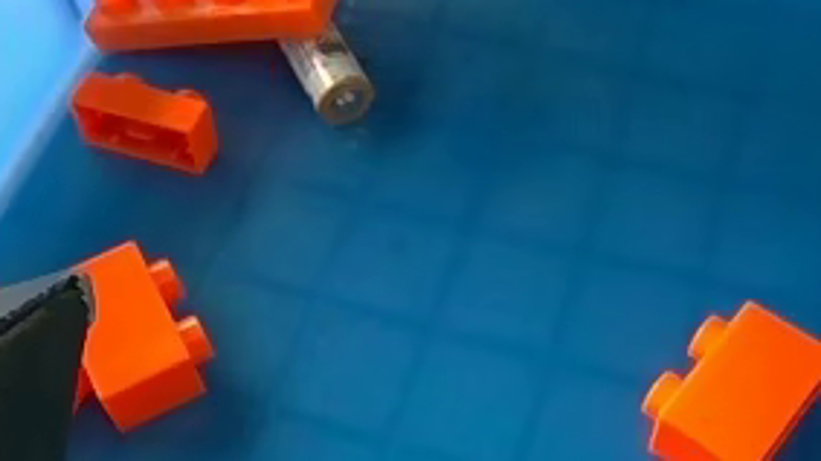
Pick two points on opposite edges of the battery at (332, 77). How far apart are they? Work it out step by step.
Actual size ≈ 2.0 cm
Edges: (310, 41), (358, 121)
Size in pixels = √((358 - 310)² + (121 - 41)²) = 93 px
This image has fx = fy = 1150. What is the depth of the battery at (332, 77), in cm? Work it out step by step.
Depth = focal length × actual size / size in pixels = 1150 × 2.0 / 93 = 24.7 cm
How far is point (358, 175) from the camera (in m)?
0.25
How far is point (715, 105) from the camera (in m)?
0.25
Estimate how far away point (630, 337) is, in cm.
22.2
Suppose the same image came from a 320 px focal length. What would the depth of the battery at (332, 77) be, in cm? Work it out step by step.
Depth = focal length × actual size / size in pixels = 320 × 2.0 / 93 = 6.9 cm
